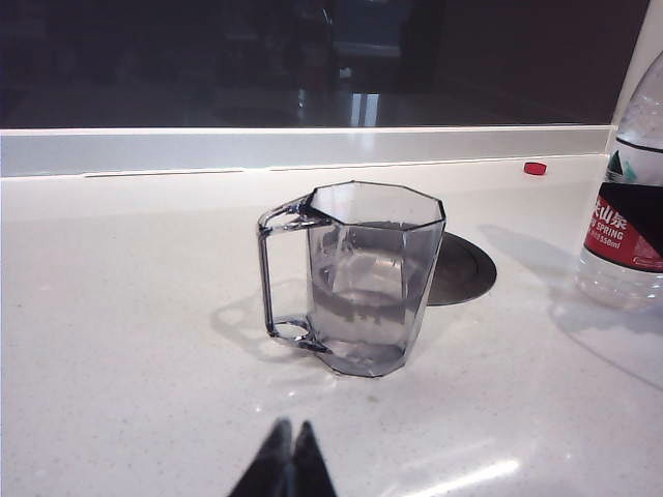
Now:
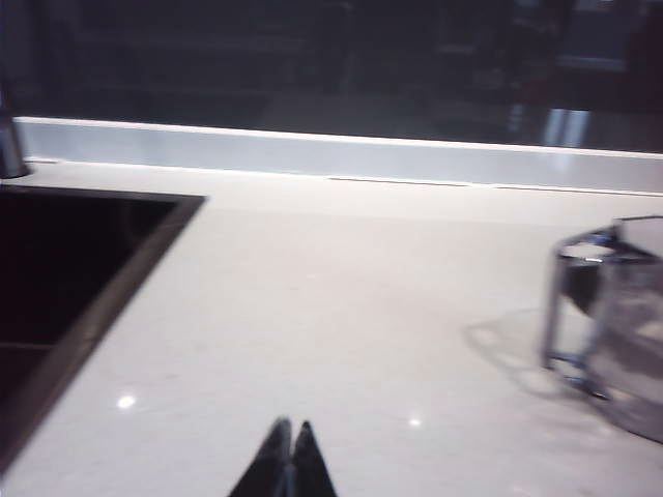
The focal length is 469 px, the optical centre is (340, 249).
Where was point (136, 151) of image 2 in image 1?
out of view
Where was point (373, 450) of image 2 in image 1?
[89, 458]
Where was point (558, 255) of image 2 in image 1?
[260, 227]
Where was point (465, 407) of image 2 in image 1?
[199, 388]
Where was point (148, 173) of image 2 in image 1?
out of view
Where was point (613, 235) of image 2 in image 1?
[307, 203]
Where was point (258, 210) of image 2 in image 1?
out of view
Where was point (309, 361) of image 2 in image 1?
[26, 381]
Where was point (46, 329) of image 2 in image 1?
out of view
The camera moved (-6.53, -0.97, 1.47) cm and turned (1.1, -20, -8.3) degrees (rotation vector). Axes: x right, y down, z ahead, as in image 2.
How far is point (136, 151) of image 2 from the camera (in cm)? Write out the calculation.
Match in image 1: out of view, so can't triangulate
Depth ≈ 64.4 cm
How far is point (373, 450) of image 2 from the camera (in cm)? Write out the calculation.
Match in image 1: (89, 458)
Lens distortion: small
Without the rotation = (89, 458) rotated by (-1.1, 20, 8.3) degrees = (247, 420)
Disparity in x = 247 - 373 = -126 px
Pixels from centre = 247 - 340 = -93 px
Depth = (focal length × move right - pixels from centre × move ahead) / disparity = (469 × (-6.53) - (-93) × 1.47) / (-126) = (-3062.57 - (-136.71)) / (-126) = -2925.86 / (-126) = 23.2 cm
